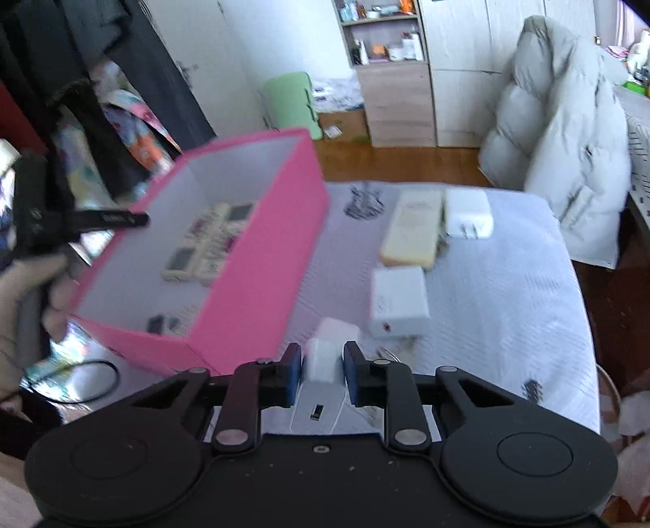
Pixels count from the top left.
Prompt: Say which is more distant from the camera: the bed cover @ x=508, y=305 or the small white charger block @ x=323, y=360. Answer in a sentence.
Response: Comparing the bed cover @ x=508, y=305 with the small white charger block @ x=323, y=360, the object at greater depth is the bed cover.

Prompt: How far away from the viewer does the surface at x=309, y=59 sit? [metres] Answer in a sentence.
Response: From where the picture was taken, the surface at x=309, y=59 is about 1.780 metres away.

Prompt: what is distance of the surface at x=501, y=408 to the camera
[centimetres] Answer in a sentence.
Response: From the viewpoint of this photo, the surface at x=501, y=408 is 6.1 centimetres away.

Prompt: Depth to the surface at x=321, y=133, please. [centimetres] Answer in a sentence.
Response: Looking through the camera, the surface at x=321, y=133 is about 221.1 centimetres away.

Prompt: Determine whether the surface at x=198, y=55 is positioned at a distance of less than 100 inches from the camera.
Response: yes

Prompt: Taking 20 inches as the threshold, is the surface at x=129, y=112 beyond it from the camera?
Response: yes

